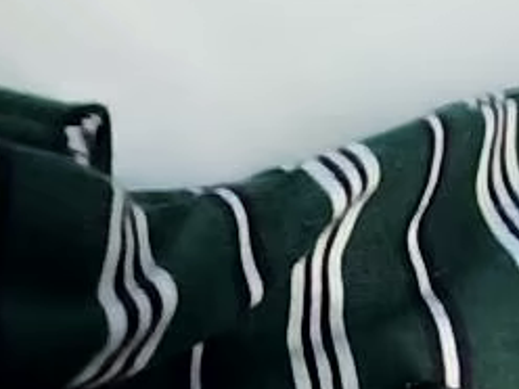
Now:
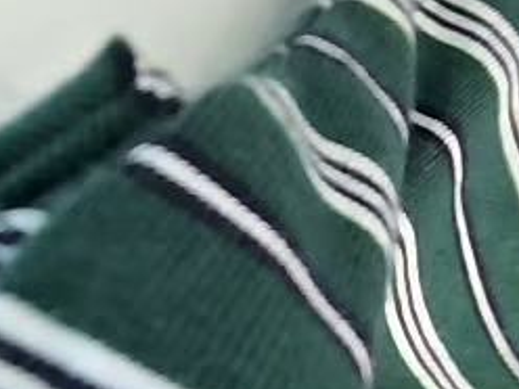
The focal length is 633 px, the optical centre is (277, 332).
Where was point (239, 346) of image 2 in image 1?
moved
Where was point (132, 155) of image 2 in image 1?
moved
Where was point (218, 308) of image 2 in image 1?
moved
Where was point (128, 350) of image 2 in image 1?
moved
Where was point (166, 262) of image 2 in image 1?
moved
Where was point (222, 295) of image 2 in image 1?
moved
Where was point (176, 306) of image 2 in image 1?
moved
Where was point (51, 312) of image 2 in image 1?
moved
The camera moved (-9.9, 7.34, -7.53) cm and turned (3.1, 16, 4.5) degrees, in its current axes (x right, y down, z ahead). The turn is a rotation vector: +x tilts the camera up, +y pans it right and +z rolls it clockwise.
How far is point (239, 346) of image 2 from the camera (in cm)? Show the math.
Match in image 1: it moved, so can't triangulate
Estimated depth ≈ 6.2 cm
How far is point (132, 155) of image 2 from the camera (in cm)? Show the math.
Match in image 1: it moved, so can't triangulate
Estimated depth ≈ 6.4 cm
